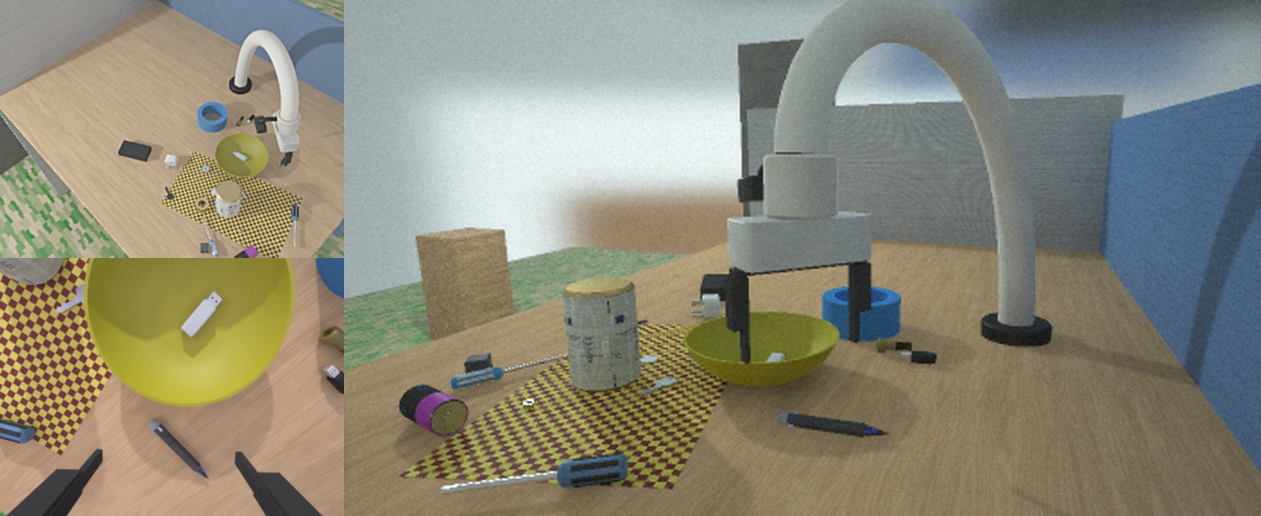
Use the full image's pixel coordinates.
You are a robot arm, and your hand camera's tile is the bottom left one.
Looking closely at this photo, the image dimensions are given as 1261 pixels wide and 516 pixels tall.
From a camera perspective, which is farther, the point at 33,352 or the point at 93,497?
the point at 93,497

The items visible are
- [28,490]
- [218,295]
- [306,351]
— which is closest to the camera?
[218,295]

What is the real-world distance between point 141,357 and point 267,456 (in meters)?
0.195

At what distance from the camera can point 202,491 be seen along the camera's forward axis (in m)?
0.225

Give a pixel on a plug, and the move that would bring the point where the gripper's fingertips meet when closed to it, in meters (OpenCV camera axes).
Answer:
[201, 315], offset (0.032, -0.129, 0.033)

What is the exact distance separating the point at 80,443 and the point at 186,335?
18.4cm

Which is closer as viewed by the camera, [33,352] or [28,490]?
[33,352]

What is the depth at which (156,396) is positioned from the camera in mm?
159

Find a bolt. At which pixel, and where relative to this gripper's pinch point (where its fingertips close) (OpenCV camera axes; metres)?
(333, 338), offset (0.167, -0.106, 0.033)

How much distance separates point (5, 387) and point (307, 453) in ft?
1.231

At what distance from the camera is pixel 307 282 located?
182 mm

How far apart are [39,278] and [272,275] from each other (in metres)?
0.221

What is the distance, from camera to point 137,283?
0.173 m

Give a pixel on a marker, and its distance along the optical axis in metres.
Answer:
[176,446], 0.202 metres

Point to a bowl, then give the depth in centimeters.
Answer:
(158, 308), 18.4 centimeters

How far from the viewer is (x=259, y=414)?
0.678 ft

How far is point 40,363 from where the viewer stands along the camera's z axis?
0.199 m

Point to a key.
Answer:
(73, 301)

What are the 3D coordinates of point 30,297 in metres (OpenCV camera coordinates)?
(-0.154, -0.098, 0.187)

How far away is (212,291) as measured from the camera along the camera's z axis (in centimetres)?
18.1

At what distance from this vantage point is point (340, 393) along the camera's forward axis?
0.661 ft

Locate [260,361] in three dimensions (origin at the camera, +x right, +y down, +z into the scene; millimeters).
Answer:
(81, -23, 157)
